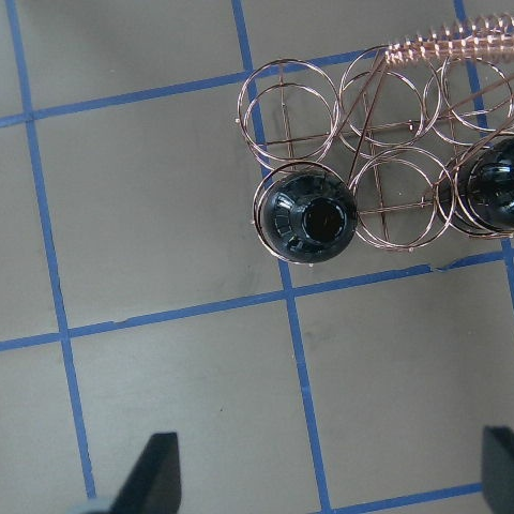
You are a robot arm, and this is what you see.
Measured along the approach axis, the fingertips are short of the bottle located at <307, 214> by 0.13 m.
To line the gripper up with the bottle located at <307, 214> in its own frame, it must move 0.07 m up.
